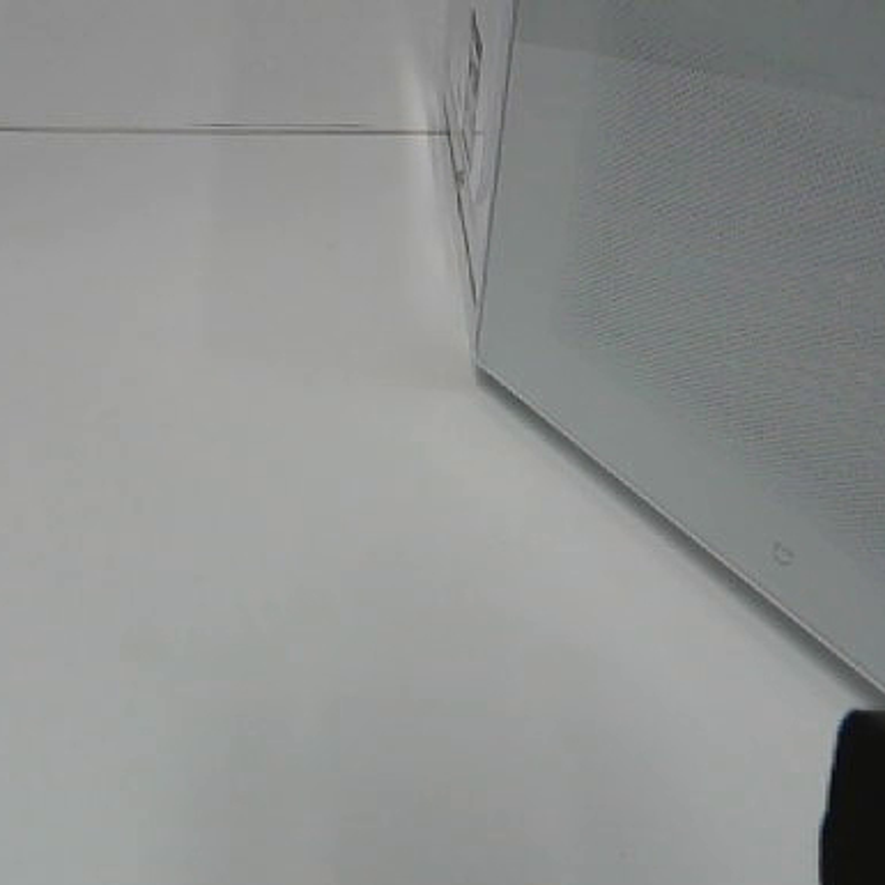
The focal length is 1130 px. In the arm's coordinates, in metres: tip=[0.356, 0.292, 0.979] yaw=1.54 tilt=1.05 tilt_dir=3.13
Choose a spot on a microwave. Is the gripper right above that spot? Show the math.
Microwave: pixel (787, 242)
Going straight down, the gripper lands: below the image
Error right in the image ≈ 0.131 m
Error up in the image ≈ 0.239 m
Image right, in the arm's axes = (cos(yaw), sin(yaw)) = (cos(1.54), sin(1.54)) = (0.031, 1.000)
Image up, in the arm's axes = (-sin(yaw), cos(yaw)) = (-1.000, 0.031)
Move = error right · image right + error up · image up = 0.131 · (0.031, 1.000) + 0.239 · (-1.000, 0.031) = (-0.235, 0.138) m
Target = tip + move = (0.356, 0.292) + (-0.235, 0.138) = (0.121, 0.430) m
Distance to move = √((-0.235)² + 0.138²) = 0.273 m
Lined up (within 0.02 m)? 0.273 ≥ 0.02, so no
